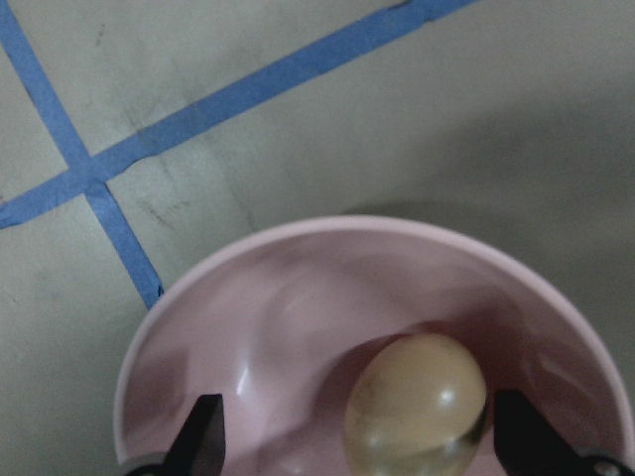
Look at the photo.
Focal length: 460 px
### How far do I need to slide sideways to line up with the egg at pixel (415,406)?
Measured left/right from the fingertips, the egg at pixel (415,406) sits 0.017 m to the right.

